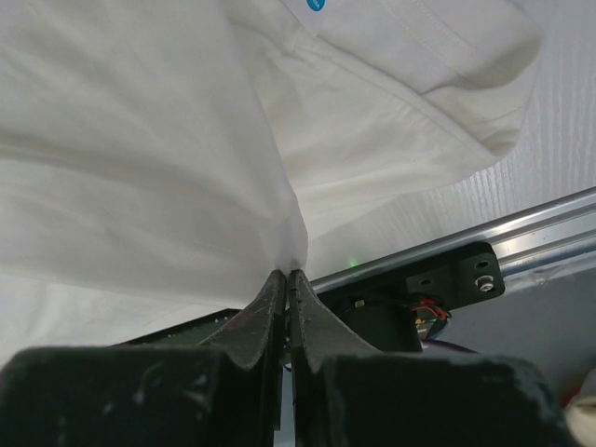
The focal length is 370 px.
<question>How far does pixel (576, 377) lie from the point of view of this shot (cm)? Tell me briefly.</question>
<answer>The depth of pixel (576, 377) is 46.1cm.</answer>
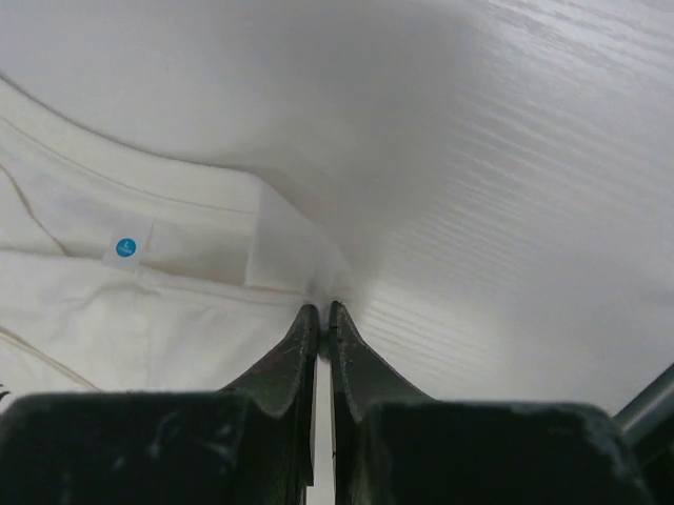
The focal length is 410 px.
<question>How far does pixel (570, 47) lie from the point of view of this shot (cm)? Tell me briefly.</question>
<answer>The depth of pixel (570, 47) is 12.4cm.</answer>
